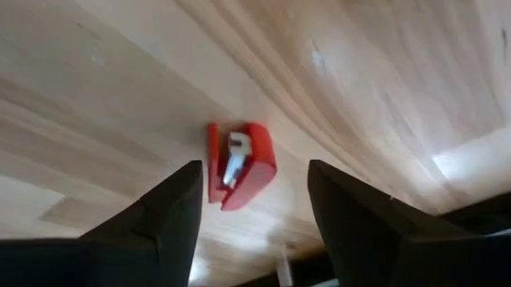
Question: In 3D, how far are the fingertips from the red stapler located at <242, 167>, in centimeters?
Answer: 0.7 centimeters

